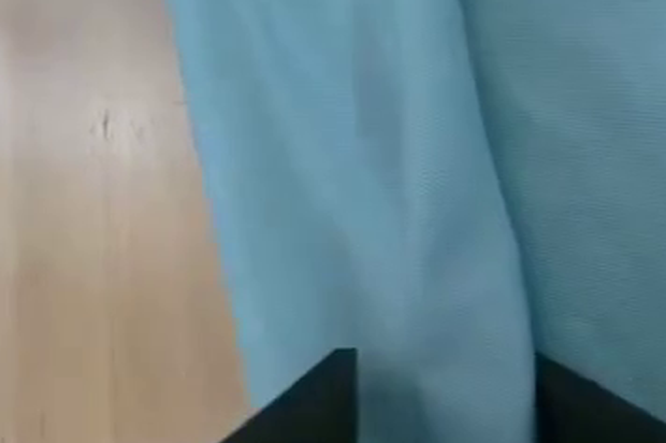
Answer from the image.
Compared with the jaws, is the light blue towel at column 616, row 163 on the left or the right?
Right!
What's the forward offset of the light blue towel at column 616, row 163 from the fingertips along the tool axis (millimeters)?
6 millimeters ahead.
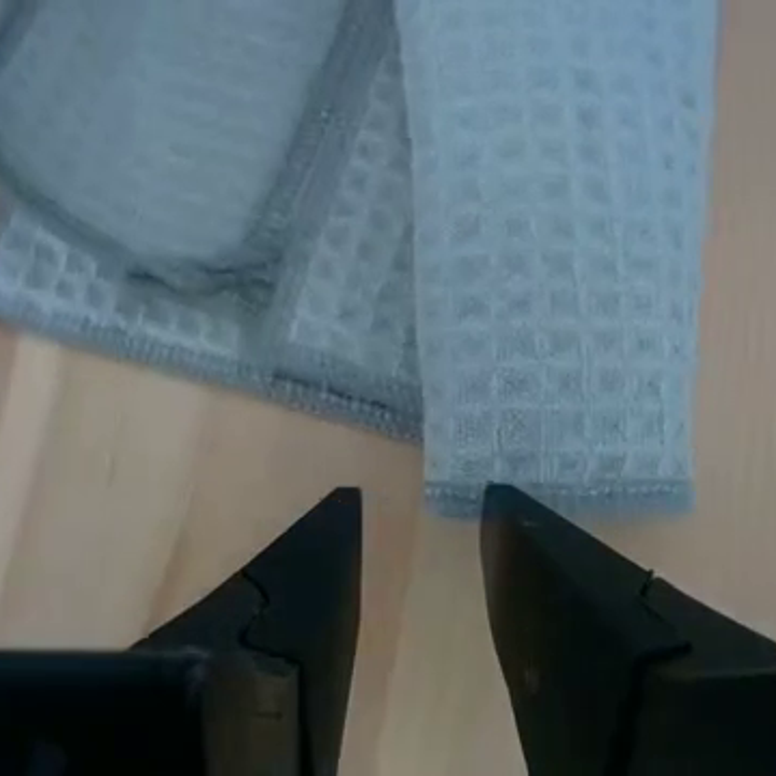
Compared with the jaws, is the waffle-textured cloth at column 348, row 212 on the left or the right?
Left!
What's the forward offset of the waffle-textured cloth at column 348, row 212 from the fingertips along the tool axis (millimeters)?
62 millimeters ahead.
